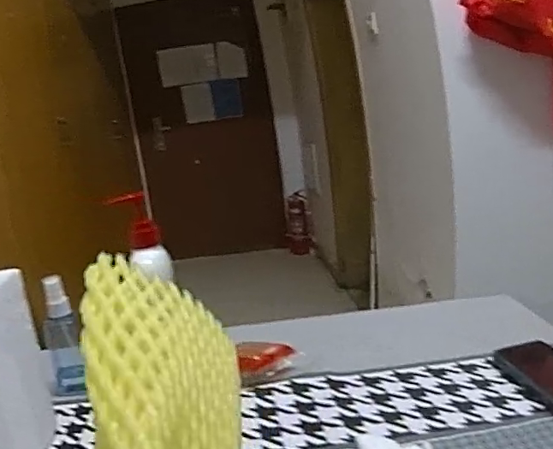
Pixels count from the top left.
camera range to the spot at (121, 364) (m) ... 0.13
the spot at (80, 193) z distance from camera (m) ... 2.21
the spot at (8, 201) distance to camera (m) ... 1.42
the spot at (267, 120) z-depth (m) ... 3.98
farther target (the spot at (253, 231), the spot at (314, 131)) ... spot at (253, 231)
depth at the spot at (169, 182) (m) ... 3.99
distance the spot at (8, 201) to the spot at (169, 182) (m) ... 2.58
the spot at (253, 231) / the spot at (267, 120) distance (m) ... 0.87
